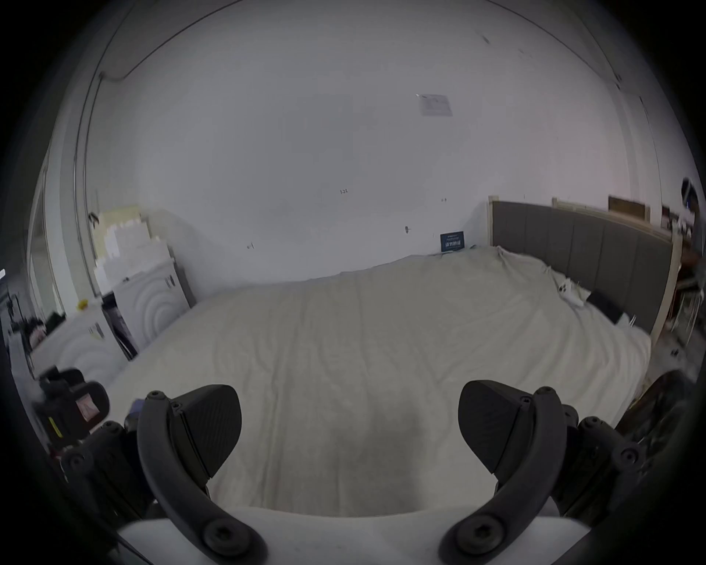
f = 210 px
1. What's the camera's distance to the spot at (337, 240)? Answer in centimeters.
124.0 centimeters.
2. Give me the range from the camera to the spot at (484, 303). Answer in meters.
0.631 meters.
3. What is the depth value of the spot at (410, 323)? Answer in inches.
24.7 inches.
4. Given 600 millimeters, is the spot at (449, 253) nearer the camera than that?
No.
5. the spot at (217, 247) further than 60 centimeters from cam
Yes.
